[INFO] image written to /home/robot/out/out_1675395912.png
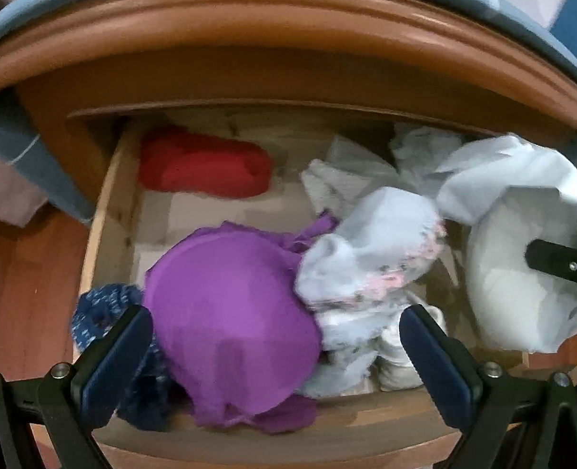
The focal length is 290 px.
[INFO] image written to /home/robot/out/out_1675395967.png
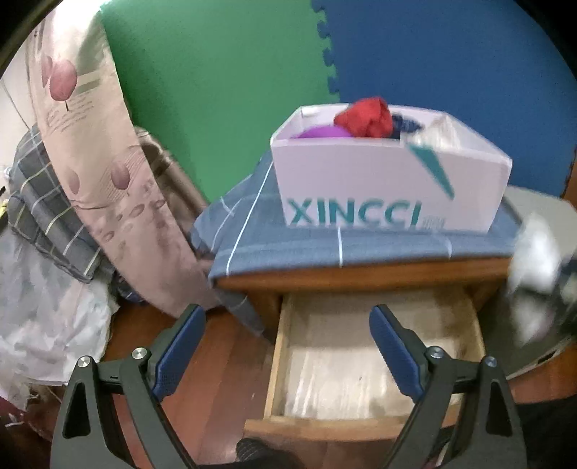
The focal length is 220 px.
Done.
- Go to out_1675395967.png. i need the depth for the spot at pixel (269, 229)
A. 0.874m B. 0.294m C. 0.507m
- B
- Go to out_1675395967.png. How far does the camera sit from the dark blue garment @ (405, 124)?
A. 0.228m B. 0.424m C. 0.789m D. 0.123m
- A
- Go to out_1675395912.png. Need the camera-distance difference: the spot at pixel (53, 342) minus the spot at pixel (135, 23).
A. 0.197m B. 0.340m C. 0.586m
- B
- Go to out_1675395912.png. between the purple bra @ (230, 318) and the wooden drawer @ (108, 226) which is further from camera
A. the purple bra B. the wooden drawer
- B
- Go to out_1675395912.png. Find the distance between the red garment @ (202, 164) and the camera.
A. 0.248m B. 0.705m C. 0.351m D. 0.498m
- A
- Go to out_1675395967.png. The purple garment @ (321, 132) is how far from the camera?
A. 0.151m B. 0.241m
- B
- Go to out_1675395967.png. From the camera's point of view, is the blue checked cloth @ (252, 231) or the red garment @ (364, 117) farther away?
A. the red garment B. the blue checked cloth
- B
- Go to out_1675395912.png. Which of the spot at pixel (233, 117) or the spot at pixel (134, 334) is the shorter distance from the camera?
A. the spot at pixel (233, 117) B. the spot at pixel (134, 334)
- B
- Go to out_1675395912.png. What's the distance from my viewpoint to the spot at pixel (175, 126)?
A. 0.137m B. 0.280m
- B
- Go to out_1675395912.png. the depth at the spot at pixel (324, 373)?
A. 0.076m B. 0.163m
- B
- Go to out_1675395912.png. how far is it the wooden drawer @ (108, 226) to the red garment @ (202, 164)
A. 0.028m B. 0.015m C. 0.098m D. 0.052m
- C
